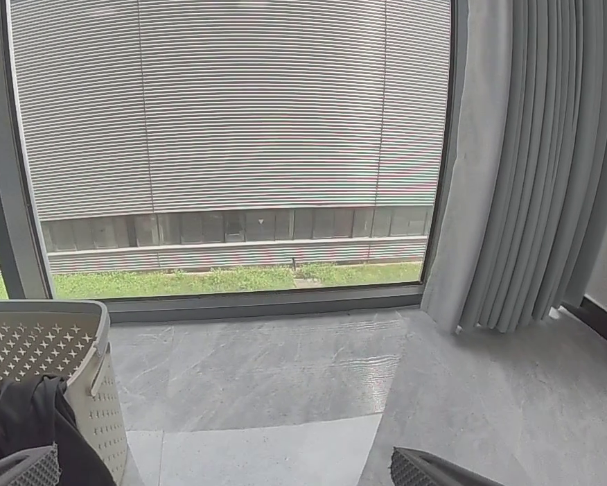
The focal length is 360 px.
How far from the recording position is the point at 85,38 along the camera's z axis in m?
0.857

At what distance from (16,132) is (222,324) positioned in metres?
0.929

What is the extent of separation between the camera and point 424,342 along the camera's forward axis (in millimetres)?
1164

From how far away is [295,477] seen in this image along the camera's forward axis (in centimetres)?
65.7

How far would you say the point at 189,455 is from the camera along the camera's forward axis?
669mm

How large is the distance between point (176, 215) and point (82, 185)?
12.83 inches

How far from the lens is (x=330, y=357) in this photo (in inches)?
41.60

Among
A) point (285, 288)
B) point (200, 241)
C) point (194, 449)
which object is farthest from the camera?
point (285, 288)

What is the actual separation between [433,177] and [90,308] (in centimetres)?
120.9

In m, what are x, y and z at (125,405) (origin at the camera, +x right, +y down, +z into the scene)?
(-0.431, 0.410, 0.768)

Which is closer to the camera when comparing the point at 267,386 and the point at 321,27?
the point at 267,386

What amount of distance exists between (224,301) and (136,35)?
2.973 ft

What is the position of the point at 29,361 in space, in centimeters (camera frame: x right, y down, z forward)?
(-55.7, 24.5, 57.9)

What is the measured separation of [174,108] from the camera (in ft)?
3.314

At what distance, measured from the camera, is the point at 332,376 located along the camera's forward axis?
0.979 metres

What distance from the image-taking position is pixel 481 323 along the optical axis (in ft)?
3.927

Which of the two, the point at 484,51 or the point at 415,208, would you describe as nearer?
the point at 484,51

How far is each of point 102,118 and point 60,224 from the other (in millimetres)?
384

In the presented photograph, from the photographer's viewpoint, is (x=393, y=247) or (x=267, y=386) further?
(x=393, y=247)

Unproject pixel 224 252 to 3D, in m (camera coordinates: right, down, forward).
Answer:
(-0.269, 0.032, 1.218)

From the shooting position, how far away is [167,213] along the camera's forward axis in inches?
43.97

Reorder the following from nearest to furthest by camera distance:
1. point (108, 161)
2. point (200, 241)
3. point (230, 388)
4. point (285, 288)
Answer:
point (230, 388) < point (108, 161) < point (200, 241) < point (285, 288)

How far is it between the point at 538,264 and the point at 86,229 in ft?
5.010
